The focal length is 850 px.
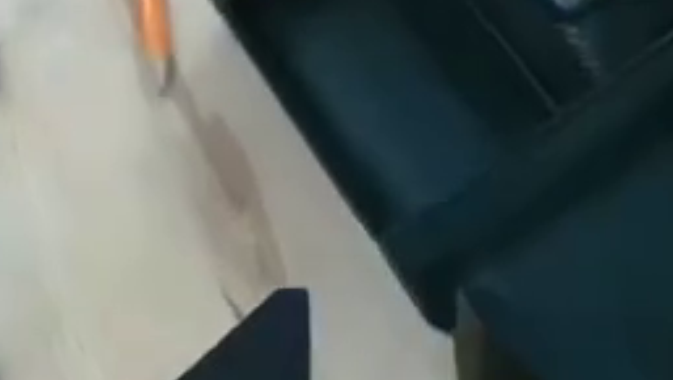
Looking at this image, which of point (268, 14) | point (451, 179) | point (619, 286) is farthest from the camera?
point (268, 14)

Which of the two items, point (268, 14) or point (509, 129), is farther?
point (268, 14)

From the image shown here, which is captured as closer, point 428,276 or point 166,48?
point 428,276

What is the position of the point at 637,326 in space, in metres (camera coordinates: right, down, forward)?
(0.077, 0.035, 0.221)

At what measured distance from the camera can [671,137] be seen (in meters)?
0.230

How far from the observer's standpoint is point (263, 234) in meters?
0.255

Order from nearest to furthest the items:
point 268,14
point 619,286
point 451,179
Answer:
point 619,286
point 451,179
point 268,14

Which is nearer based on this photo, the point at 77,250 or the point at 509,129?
the point at 509,129

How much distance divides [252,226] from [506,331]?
171mm

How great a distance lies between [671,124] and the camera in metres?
0.230

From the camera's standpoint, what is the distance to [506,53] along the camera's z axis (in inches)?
9.68

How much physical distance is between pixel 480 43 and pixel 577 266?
70 millimetres

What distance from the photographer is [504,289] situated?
0.233 m

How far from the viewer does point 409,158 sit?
0.248 meters

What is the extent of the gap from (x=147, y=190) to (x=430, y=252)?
3.66 inches

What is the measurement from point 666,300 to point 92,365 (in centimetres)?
16.6

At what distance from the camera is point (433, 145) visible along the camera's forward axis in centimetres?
24.7

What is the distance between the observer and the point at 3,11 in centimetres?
29.6

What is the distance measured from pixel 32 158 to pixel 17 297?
0.150 ft

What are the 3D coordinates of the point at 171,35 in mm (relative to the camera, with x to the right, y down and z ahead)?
(-54, -50, 277)

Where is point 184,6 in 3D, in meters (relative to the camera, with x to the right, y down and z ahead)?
(-0.050, -0.060, 0.278)

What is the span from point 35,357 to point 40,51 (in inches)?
4.04

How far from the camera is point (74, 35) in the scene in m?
0.286
